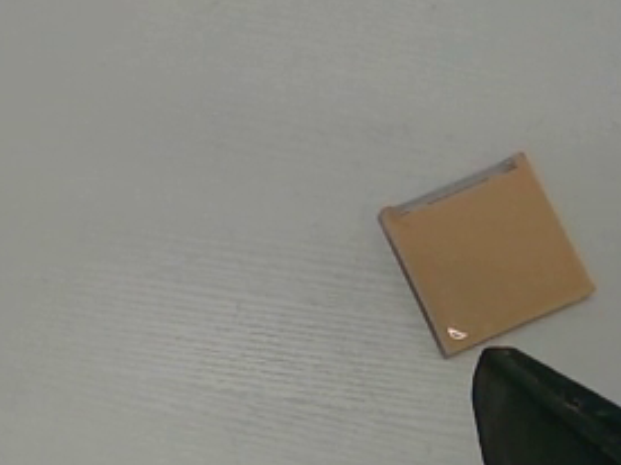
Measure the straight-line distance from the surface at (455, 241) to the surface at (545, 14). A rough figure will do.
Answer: 118 mm
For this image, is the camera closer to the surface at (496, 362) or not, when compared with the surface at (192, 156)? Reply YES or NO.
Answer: YES
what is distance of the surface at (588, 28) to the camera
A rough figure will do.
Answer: 405 mm
